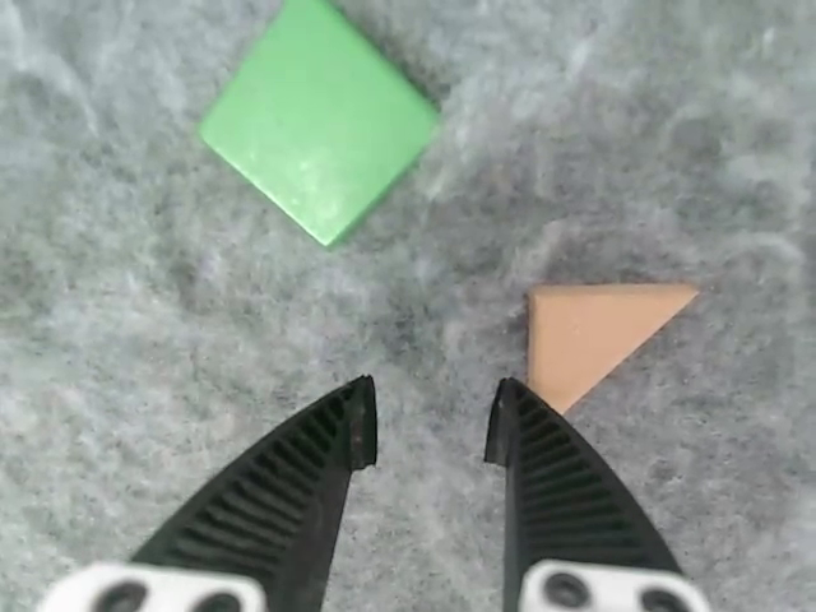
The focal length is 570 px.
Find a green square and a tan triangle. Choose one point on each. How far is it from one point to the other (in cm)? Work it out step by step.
Green square: pixel (319, 121), depth ≈ 11.0 cm
Tan triangle: pixel (592, 332), depth ≈ 12.5 cm
Gap across the image ≈ 7.0 cm
Depth gap = 12.5 − 11.0 = 1.5 cm
Total distance = √(gap across the image² + depth gap²) = √(7.0² + 1.5²) = 7.2 cm
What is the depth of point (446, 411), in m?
0.140
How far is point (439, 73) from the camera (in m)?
0.117
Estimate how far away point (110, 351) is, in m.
0.134
